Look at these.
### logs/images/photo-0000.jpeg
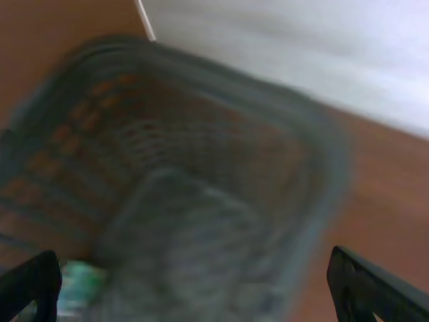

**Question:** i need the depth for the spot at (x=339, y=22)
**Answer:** 442 millimetres.

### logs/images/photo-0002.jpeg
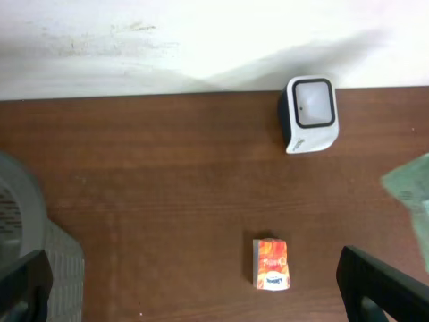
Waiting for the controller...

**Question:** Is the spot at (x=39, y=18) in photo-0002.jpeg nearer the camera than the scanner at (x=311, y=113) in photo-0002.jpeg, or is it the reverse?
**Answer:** The spot at (x=39, y=18) in photo-0002.jpeg.

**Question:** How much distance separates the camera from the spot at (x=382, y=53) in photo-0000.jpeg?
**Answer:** 453 millimetres.

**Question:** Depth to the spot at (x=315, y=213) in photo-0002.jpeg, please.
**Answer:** 537 millimetres.

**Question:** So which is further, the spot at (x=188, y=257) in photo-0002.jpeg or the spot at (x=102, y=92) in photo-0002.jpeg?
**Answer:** The spot at (x=102, y=92) in photo-0002.jpeg.

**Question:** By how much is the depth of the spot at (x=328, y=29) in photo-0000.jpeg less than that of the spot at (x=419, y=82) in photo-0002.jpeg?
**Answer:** 195 millimetres.

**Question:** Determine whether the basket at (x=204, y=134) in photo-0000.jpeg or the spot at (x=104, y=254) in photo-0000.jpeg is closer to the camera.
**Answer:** The basket at (x=204, y=134) in photo-0000.jpeg.

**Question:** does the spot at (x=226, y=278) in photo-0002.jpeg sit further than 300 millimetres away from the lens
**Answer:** Yep.

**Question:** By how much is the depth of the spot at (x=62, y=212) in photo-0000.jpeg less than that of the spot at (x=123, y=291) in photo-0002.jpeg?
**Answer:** 86 millimetres.

